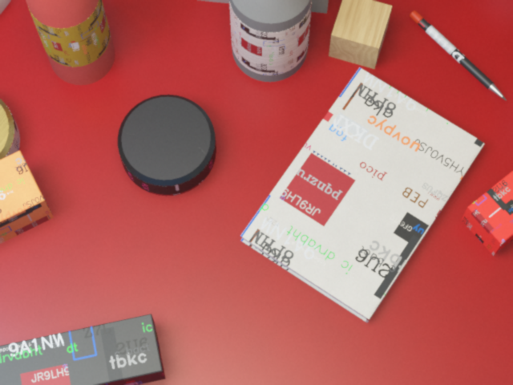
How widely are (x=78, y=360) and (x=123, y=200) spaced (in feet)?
0.51

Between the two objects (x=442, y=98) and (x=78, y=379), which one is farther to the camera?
(x=442, y=98)

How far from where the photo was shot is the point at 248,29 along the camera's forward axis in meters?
1.01

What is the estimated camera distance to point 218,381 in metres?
1.01

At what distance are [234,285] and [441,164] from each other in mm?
209

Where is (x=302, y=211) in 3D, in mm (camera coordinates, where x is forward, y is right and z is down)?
(1042, 40, 16)

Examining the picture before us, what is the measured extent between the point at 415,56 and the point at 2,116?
1.230 ft

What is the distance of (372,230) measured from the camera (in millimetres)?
1036

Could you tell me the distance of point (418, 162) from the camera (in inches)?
41.57

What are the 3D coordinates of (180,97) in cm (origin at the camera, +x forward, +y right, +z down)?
(105.7, -6.6, -8.3)

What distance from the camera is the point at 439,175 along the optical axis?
3.451ft

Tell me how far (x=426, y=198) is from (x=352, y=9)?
0.593ft

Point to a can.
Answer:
(167, 144)

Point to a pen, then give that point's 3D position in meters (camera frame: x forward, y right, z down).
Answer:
(455,53), at (1.097, 0.181, -0.126)

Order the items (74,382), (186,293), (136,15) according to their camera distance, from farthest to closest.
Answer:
(136,15) → (186,293) → (74,382)

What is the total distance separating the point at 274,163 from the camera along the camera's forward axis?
1.07 m

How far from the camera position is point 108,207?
1.06 meters

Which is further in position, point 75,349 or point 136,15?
point 136,15

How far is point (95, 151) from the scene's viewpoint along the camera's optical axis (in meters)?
1.08
